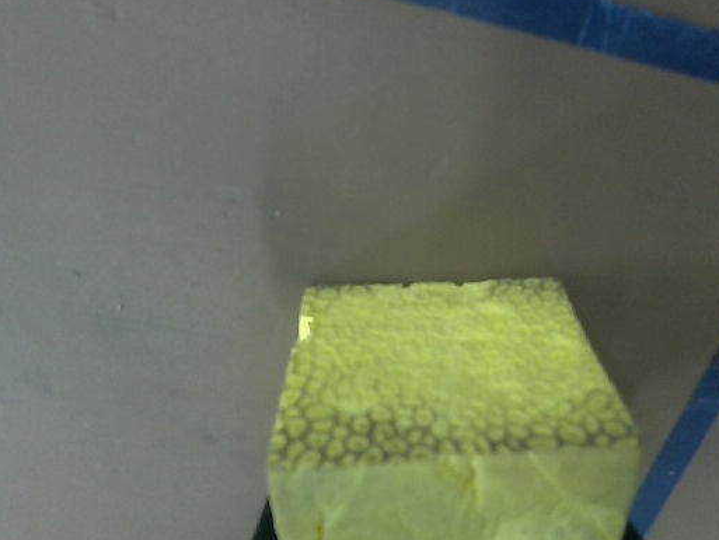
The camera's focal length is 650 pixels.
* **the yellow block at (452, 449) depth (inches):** 4.1
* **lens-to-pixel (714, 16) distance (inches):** 4.9
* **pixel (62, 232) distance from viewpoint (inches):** 5.9
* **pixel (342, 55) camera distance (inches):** 5.1
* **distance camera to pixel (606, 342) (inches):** 6.3
